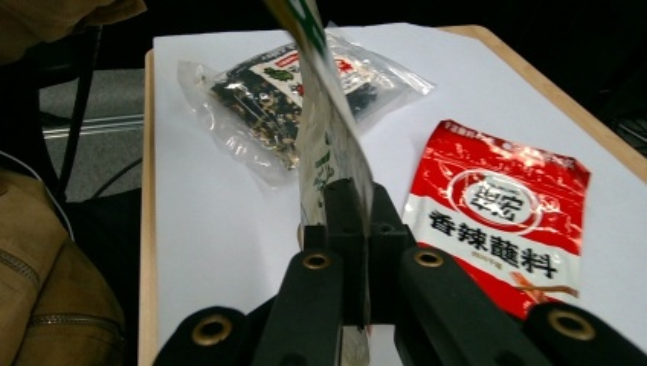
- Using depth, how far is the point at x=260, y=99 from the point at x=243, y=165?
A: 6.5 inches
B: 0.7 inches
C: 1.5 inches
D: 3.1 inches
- D: 3.1 inches
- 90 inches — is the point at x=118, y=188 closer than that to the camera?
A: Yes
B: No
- A: Yes
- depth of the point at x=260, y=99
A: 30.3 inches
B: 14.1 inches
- B: 14.1 inches
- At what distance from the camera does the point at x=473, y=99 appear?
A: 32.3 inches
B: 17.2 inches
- B: 17.2 inches
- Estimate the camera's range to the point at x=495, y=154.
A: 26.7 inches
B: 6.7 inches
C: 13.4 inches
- C: 13.4 inches
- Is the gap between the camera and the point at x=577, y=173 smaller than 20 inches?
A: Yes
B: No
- A: Yes
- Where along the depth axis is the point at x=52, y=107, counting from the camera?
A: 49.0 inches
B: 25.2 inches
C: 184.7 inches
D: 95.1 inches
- A: 49.0 inches
